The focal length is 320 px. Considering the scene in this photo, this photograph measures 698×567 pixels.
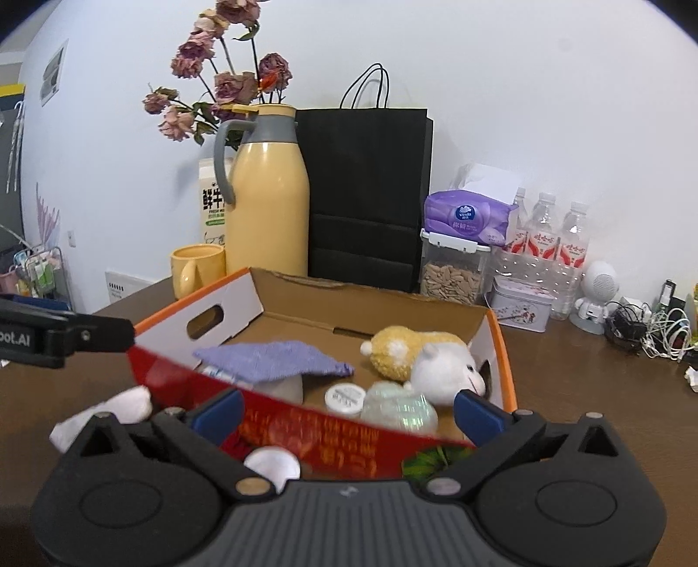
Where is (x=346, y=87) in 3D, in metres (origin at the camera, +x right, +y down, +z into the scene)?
(-0.008, -0.465, 0.546)

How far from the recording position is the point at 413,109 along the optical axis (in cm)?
42.8

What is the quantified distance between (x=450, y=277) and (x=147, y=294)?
53.1 centimetres

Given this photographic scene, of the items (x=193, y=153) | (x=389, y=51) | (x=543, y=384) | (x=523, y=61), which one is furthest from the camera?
(x=193, y=153)

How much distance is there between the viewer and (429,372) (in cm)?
24.1

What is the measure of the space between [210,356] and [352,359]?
0.545 ft

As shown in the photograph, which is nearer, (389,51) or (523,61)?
(523,61)

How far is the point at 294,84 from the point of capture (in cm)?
57.3

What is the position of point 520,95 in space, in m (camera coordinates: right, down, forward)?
(0.317, -0.409, 0.439)

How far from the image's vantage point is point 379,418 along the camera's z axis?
216 millimetres

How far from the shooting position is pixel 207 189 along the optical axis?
1.772 ft

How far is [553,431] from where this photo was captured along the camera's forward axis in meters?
0.08

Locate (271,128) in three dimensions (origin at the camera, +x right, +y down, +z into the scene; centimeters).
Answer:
(-11.6, -27.6, 41.3)

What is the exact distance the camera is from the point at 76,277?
1.22 m

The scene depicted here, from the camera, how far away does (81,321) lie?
0.384 feet

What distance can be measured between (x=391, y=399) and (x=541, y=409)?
7.86 inches

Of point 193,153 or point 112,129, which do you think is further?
point 112,129

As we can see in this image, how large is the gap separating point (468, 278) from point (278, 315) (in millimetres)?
294

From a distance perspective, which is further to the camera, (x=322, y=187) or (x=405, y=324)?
(x=322, y=187)

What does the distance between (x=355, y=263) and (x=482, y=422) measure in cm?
48.5

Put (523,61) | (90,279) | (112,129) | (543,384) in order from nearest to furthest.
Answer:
(543,384) → (523,61) → (112,129) → (90,279)

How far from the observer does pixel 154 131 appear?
29.54 inches

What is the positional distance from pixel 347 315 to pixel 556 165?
0.48 m
